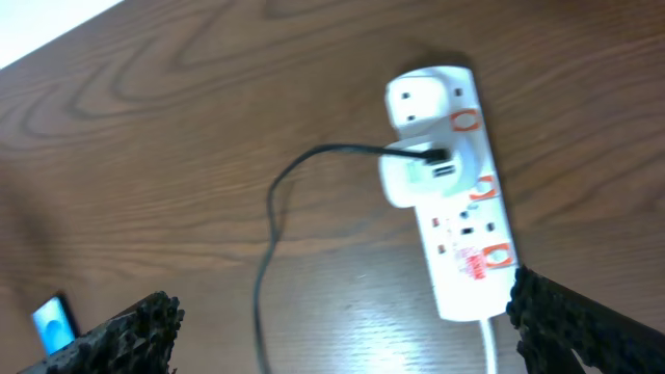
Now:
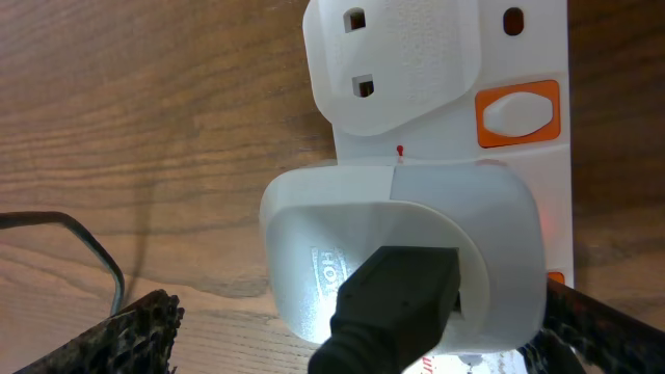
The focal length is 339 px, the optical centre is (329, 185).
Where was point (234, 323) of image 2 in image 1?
[342, 254]
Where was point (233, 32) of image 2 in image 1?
[343, 104]
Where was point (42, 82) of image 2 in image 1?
[224, 138]
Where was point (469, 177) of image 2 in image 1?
[453, 134]
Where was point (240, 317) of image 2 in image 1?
[347, 249]
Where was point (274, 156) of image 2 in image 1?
[365, 156]
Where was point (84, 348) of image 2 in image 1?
on the gripper
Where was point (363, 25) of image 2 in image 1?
[408, 96]
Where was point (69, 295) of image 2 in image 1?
[222, 268]
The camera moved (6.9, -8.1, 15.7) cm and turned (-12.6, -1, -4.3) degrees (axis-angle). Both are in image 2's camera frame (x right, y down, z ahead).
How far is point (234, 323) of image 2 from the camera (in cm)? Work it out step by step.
Same point in image 1: (342, 254)
Lens distortion: small
With the camera's turn undone = (342, 254) rotated by (12.6, 1, 4.3) degrees = (345, 180)
Disparity in y = 180 - 323 = -143 px
Pixels from centre = 180 - 185 = -5 px
Depth = (focal length * move down - pixels from centre * move ahead) / disparity = (339 * (-8.1) - (-5) * 15.7) / (-143) = (-2745.9 - (-78.5)) / (-143) = -2667.4 / (-143) = 18.7 cm
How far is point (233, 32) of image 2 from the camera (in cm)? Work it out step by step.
Same point in image 1: (343, 104)
Lens distortion: small
With the camera's turn undone = (343, 104) rotated by (12.6, 1, 4.3) degrees = (360, 21)
Disparity in x = 360 - 233 = 127 px
Pixels from centre = 360 - 329 = 31 px
Depth = (focal length * move right - pixels from centre * move ahead) / disparity = (339 * 6.9 - 31 * 15.7) / 127 = (2339.1 - 486.7) / 127 = 1852.4 / 127 = 14.6 cm
